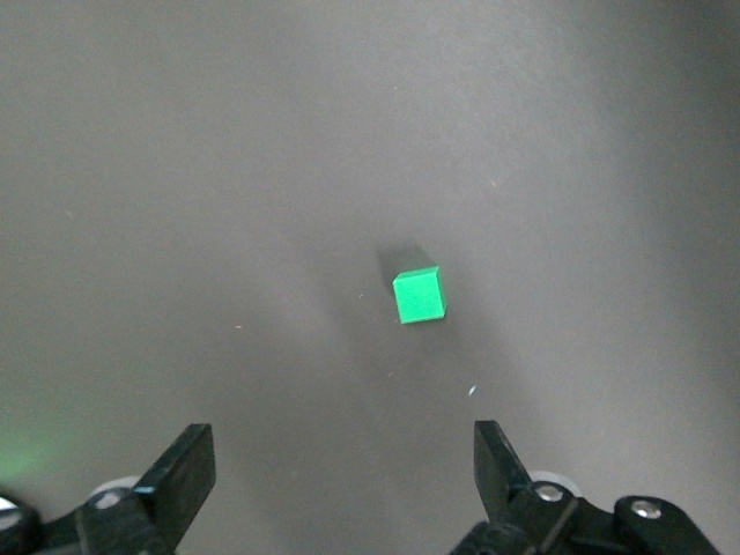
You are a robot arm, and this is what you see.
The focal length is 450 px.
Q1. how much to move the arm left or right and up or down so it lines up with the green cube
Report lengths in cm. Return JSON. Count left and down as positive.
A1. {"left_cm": -4.7, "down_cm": -4.0}

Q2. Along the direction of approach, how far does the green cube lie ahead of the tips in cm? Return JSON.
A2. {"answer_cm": 19.5}

